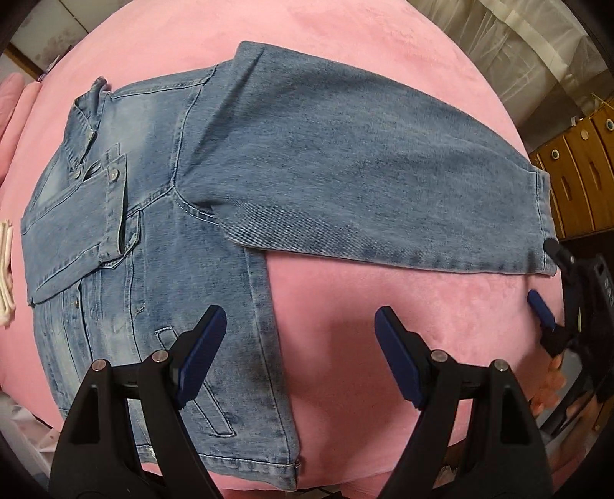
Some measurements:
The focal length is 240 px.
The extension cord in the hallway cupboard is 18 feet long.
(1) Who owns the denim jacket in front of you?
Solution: Can't tell from the photo.
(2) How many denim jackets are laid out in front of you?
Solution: One.
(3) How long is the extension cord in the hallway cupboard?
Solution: 18 feet.
(4) From this vantage point, how far off is the spot at 393,440 (cm)?
Solution: 17.6cm
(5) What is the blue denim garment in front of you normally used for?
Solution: Wearing on the upper body.
